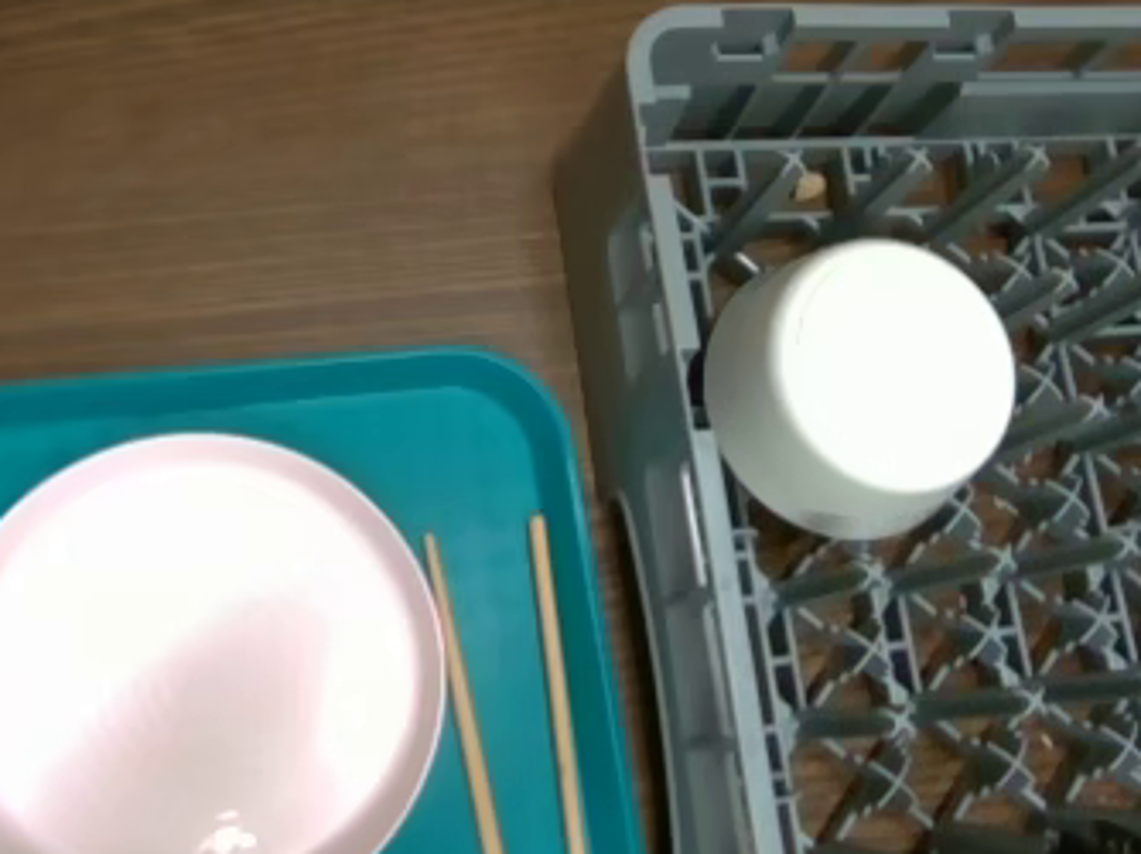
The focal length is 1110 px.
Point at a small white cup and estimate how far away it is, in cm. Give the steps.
Position in the image: (862, 363)
Edges: (797, 259), (924, 513)
Size in pixels = √((924 - 797)² + (513 - 259)²) = 284 px
Real size ≈ 10.4 cm
Distance = focal length × real size / size in pixels = 1110 × 10.4 / 284 = 40.6 cm
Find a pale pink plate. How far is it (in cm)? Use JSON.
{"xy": [186, 688], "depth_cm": 42.6}
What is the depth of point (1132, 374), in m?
0.512
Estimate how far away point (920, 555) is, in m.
0.475
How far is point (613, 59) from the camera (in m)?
0.525
